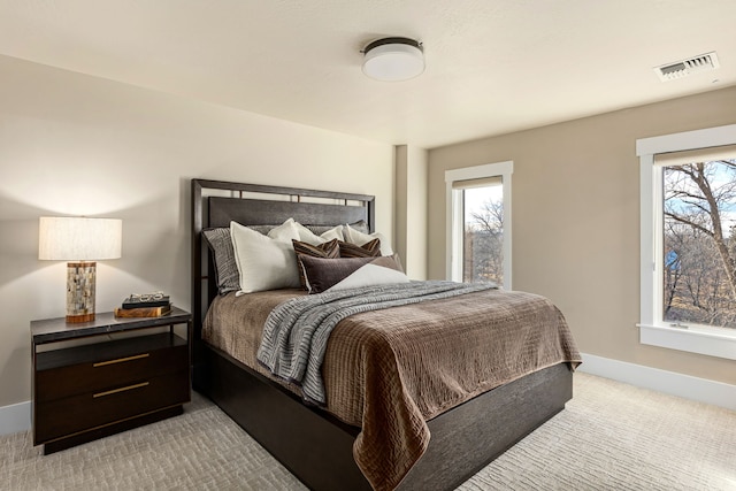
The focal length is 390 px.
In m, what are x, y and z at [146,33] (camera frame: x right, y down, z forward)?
(-1.22, -1.17, 2.14)

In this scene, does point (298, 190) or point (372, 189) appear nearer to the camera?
point (298, 190)

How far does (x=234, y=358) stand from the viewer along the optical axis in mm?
2568

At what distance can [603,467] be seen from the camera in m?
2.06

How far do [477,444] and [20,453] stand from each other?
2.53 meters

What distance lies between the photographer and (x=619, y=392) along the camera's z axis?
3.10 meters

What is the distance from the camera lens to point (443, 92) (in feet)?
9.85

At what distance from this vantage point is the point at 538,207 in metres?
3.93

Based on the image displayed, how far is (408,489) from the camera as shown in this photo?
1.62 meters

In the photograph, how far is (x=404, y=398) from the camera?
155 cm

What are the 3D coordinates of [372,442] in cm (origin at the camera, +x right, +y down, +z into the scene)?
(2, 76, 150)

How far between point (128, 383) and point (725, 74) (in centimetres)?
439

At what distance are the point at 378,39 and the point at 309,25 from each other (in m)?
0.40

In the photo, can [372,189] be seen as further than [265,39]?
Yes

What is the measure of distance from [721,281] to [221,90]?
408cm

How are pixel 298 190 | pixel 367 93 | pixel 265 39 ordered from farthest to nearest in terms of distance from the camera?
pixel 298 190
pixel 367 93
pixel 265 39

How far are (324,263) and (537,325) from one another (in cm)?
146

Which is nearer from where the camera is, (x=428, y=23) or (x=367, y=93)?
(x=428, y=23)

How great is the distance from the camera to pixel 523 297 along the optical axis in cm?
260

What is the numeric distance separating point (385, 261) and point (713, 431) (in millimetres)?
2395

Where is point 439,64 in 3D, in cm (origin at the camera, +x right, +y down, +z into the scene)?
(47, -117, 252)

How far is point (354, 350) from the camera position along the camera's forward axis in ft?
5.42

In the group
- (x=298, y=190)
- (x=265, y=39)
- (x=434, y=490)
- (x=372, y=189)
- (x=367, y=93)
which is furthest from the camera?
(x=372, y=189)
